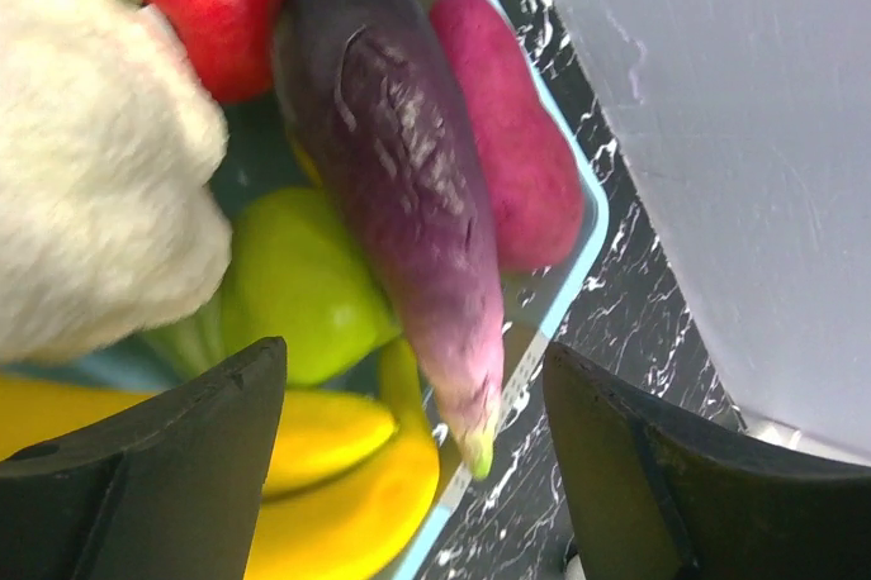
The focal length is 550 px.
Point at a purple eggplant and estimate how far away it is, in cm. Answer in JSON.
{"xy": [364, 80], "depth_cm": 13.2}
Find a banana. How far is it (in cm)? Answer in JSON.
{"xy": [334, 529], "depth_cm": 16.3}
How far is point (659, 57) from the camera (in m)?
0.30
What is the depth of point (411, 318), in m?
0.16
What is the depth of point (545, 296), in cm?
22.9
